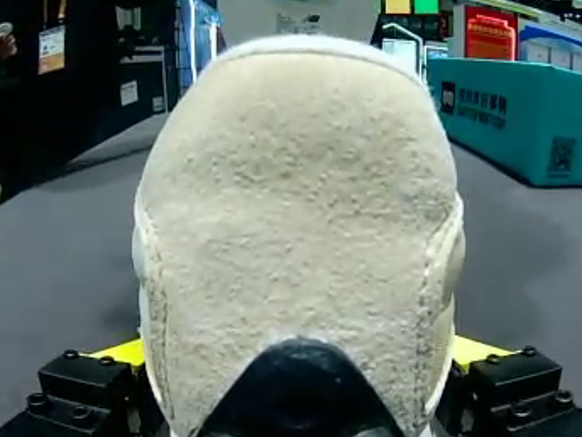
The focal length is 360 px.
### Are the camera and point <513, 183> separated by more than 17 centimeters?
yes

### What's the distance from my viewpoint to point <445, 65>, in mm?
~537 millimeters

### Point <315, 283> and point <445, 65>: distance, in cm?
~61.0 centimeters

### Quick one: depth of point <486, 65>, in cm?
~41.1 centimeters

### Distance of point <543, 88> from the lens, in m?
~0.303 meters

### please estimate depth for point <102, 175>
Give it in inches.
~15.7 inches

